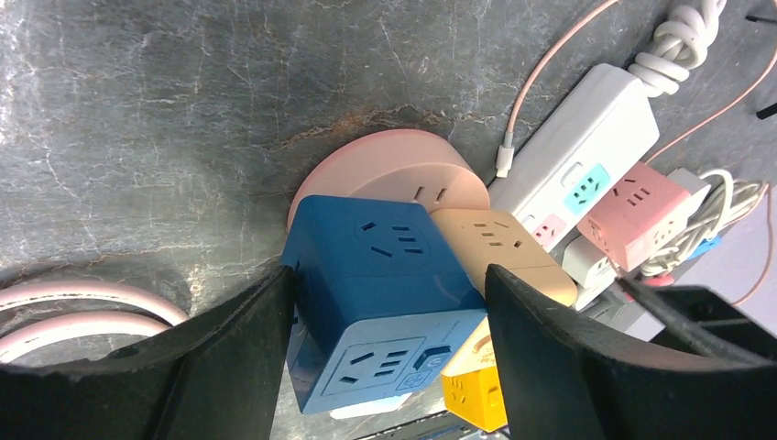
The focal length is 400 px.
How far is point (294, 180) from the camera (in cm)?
18.1
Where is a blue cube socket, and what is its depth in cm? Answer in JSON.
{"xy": [392, 306], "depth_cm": 11.8}
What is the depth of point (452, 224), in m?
0.176
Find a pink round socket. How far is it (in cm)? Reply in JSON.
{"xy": [400, 165], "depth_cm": 16.4}
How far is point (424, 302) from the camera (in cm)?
12.5
